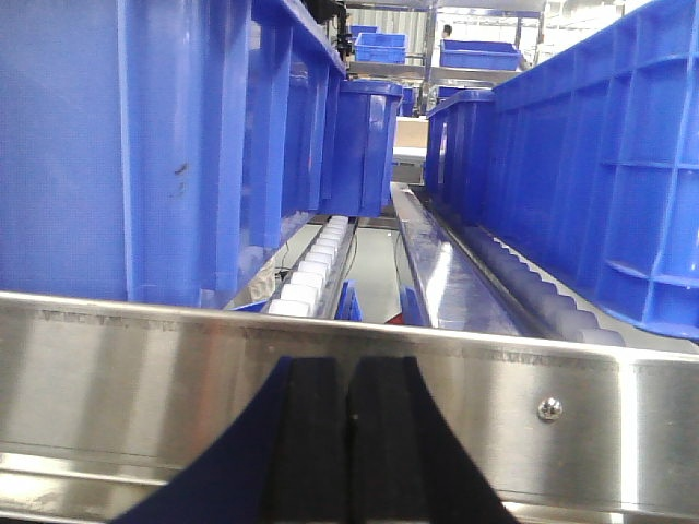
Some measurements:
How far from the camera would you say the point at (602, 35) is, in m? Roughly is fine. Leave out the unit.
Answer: 0.33
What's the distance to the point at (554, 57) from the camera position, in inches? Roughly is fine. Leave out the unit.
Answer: 17
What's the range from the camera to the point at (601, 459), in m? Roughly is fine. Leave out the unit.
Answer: 0.21
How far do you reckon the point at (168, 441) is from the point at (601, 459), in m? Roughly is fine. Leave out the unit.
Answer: 0.17
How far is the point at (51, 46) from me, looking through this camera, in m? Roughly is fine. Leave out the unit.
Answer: 0.23
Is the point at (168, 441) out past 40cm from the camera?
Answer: no
